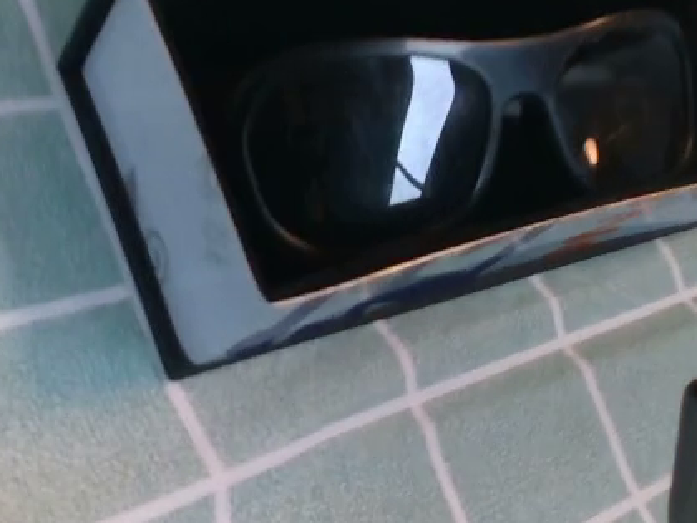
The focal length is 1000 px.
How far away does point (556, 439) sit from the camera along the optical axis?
217 mm

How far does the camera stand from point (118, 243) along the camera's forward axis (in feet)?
0.633

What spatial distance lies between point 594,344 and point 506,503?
0.048 meters

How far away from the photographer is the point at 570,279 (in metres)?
0.237

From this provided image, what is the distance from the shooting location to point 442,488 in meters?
0.199

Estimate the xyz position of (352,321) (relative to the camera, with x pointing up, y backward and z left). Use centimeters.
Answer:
(-1.2, -19.8, -0.1)

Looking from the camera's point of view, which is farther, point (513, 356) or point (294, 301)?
point (513, 356)

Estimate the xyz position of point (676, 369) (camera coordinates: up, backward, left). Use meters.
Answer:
(-0.026, -0.242, -0.079)

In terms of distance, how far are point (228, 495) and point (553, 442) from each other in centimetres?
7.5

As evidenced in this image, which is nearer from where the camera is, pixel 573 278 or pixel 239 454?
pixel 239 454

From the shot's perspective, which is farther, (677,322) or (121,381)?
(677,322)

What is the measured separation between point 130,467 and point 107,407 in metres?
0.011

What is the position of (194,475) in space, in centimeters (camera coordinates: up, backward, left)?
(-3.8, -17.8, 2.7)

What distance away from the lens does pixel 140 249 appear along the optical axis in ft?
0.631

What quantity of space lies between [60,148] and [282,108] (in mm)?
44

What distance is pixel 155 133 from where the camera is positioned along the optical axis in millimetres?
178

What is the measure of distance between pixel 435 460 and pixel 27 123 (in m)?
0.104

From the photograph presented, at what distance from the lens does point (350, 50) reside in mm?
193

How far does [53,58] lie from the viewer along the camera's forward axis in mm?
204

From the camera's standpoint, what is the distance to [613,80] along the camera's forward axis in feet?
0.753

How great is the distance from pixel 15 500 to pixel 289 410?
0.051 m
